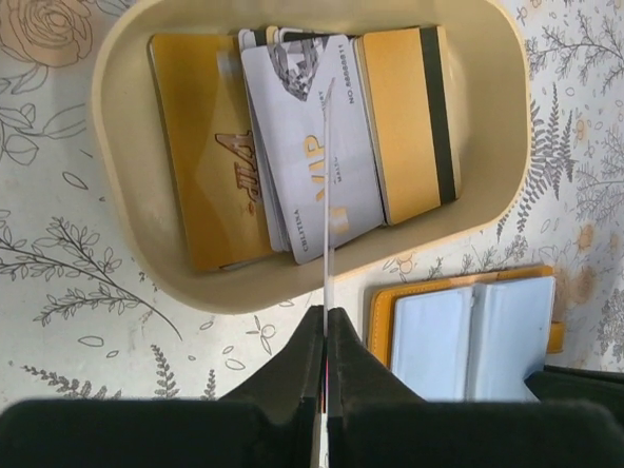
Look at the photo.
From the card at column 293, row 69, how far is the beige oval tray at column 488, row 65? 104 millimetres.
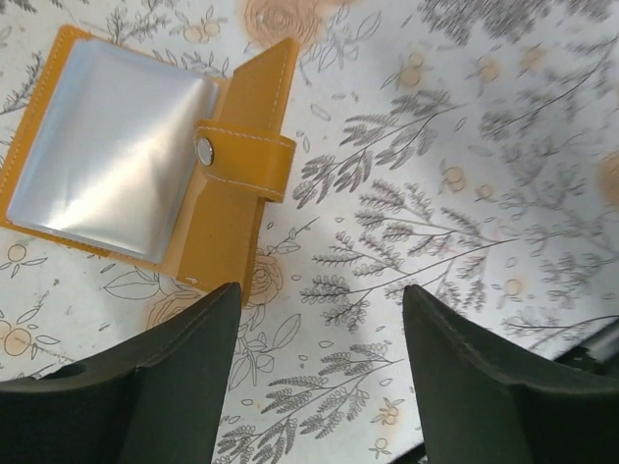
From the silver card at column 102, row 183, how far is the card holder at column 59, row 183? 19 millimetres.
